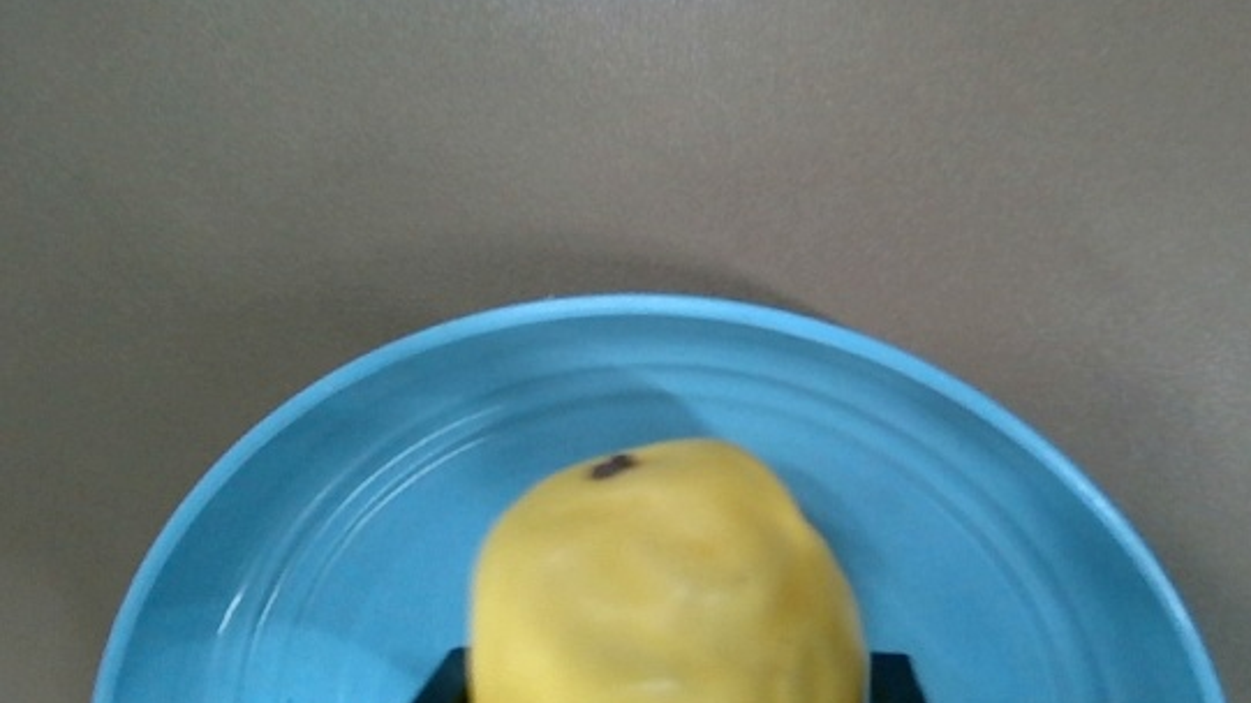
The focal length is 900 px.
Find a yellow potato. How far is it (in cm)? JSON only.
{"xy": [657, 662], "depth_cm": 12.2}
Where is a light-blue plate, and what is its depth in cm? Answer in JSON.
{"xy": [1041, 551], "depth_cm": 15.6}
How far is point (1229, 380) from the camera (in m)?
0.164
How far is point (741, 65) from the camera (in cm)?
15.7
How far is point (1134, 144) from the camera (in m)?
0.157
